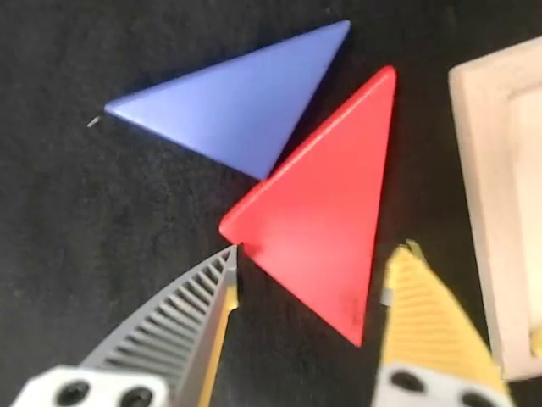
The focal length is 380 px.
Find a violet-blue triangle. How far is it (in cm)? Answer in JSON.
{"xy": [233, 106], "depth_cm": 10.4}
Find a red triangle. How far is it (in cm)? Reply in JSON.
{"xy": [318, 199], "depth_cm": 11.8}
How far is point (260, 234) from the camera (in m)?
0.123
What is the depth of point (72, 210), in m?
0.125
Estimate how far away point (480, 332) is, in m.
0.145
